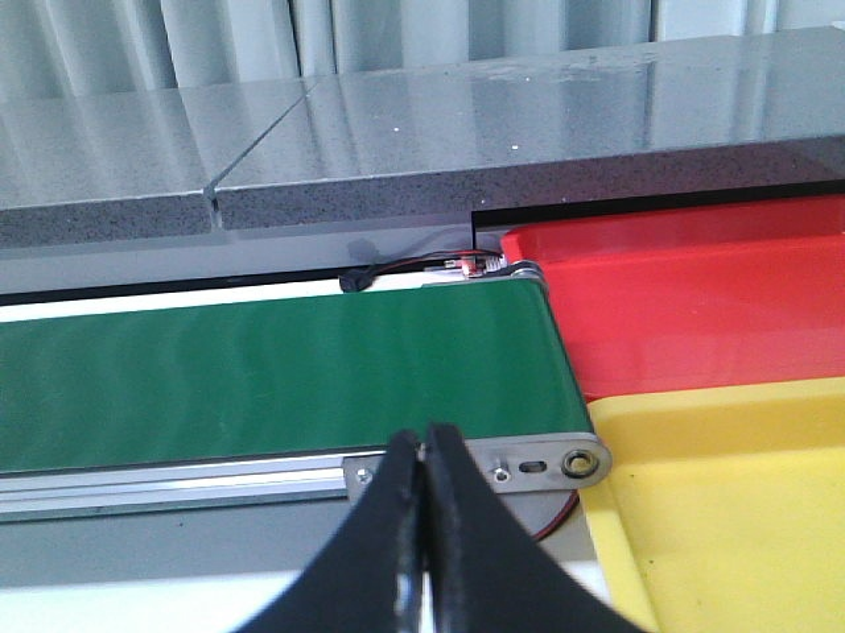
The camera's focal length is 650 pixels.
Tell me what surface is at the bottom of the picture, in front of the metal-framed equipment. It is a plain white surface.
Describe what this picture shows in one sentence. A dark gripper points toward a green conveyor-like belt with a metal frame, beside a red tray and a yellow tray, with grey speckled slabs behind them.
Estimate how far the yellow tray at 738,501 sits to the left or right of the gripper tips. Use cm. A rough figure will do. 15 cm right, approximately.
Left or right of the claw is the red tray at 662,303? Right, I think.
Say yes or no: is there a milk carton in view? No, there isn't.
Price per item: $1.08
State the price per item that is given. The price per item is $1.08.
